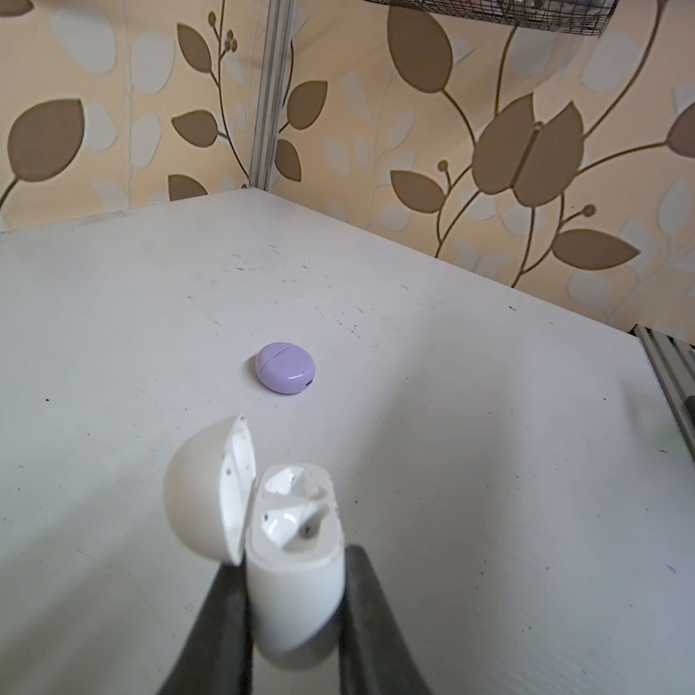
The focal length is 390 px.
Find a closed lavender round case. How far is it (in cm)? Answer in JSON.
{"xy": [284, 368], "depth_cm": 30.8}
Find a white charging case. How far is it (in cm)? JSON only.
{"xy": [292, 601], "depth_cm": 7.2}
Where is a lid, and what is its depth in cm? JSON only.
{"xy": [199, 487], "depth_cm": 8.1}
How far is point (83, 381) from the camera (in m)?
0.281
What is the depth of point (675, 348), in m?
0.562
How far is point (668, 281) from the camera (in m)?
0.580
